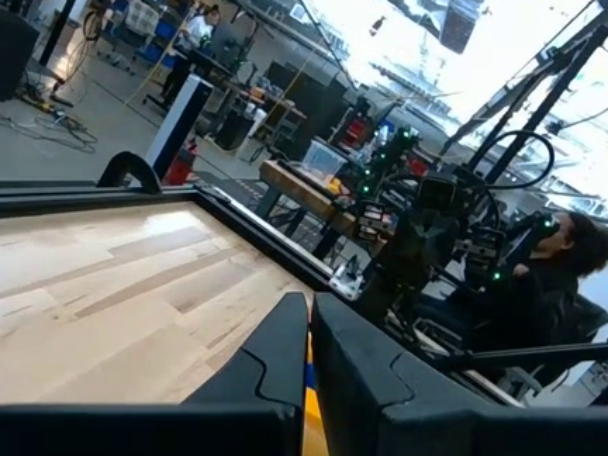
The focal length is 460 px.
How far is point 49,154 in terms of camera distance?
300.9 cm

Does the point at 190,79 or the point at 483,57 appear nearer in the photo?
the point at 190,79

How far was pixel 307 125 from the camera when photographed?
194.85 inches

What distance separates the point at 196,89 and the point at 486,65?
3.036m

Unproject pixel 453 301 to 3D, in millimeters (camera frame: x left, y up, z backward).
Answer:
(-694, -346, -2178)

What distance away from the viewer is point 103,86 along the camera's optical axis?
489.8 cm

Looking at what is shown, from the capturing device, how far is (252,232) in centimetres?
80.1

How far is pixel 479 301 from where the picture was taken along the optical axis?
2.072m

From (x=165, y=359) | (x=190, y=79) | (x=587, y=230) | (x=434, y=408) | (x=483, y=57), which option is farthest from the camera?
(x=483, y=57)

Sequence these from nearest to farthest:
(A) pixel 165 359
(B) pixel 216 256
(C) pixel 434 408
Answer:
(C) pixel 434 408, (A) pixel 165 359, (B) pixel 216 256

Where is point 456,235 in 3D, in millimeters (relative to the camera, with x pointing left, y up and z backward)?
(-190, -10, -588)

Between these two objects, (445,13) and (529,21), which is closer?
(529,21)

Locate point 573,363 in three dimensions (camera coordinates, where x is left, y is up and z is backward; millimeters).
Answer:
(-408, -207, -716)

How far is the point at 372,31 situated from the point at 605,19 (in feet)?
8.077

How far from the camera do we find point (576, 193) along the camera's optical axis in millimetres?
4471

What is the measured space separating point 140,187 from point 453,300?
182.5 centimetres

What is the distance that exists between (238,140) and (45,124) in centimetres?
205.4

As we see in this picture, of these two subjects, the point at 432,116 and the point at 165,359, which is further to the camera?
the point at 432,116

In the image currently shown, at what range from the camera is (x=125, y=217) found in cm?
57.9

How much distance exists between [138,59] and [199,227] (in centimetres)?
489.3

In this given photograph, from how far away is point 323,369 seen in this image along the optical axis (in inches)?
3.50

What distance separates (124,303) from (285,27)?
4.942 m

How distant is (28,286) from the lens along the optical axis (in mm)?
357
